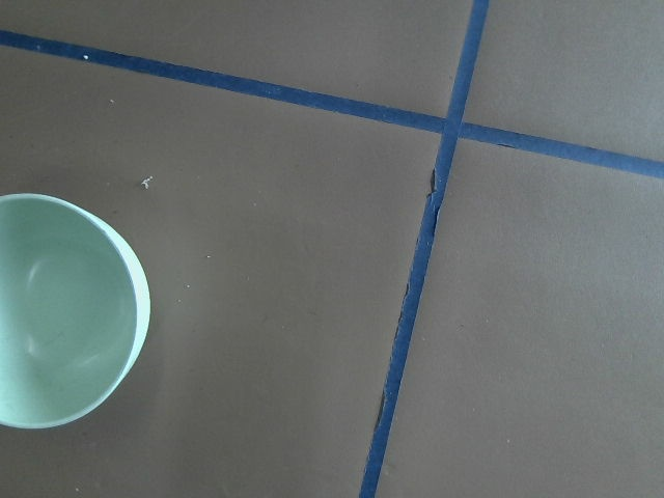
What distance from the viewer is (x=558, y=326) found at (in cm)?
30.4

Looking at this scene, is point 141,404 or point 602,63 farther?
point 141,404

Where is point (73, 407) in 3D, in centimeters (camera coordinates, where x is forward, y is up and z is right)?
(28.2, -9.4, -15.3)

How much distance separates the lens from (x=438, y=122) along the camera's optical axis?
305 millimetres

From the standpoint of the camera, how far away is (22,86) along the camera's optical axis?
12.72 inches

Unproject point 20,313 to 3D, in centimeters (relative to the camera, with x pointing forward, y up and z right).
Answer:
(31.1, -4.3, -20.4)

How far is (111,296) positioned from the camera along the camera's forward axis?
31.2 centimetres

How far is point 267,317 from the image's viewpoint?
1.039 ft

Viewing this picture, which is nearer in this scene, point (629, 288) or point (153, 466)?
point (629, 288)

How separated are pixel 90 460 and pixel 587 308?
34.5 cm

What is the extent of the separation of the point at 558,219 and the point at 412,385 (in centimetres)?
14.1

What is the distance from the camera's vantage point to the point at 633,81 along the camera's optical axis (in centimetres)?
29.6

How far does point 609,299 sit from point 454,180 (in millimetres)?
122

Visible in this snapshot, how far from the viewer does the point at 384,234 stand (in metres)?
0.31

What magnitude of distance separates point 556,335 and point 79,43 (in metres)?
0.37

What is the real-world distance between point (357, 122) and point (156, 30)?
14.7cm

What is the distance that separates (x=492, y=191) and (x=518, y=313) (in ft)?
0.26

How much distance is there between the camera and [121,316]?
311mm

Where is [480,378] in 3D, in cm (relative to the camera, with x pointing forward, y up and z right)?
(30.8, -8.4, 9.5)

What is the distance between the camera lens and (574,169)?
300mm
